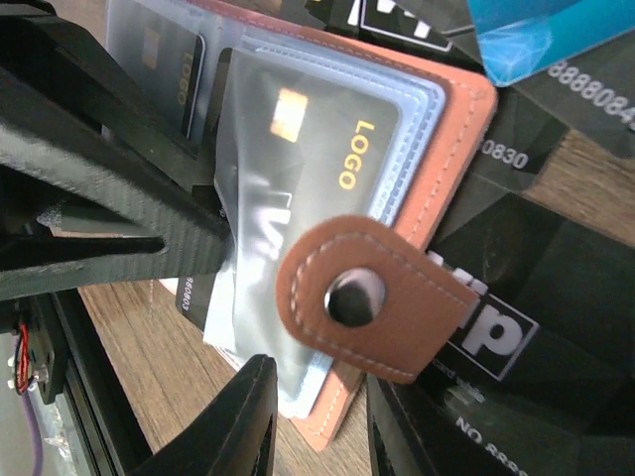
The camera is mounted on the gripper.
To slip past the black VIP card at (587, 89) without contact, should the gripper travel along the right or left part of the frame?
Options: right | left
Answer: left
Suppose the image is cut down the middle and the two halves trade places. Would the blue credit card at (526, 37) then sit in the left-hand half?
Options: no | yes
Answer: yes
